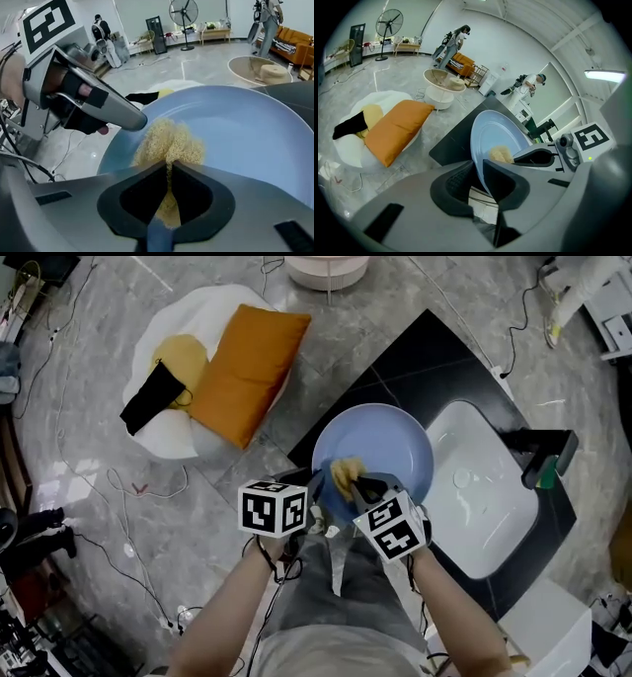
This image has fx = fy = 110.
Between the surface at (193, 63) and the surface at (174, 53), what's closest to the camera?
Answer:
The surface at (193, 63)
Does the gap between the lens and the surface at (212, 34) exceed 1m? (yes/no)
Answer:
Yes
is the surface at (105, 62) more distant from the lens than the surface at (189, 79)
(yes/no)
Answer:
Yes
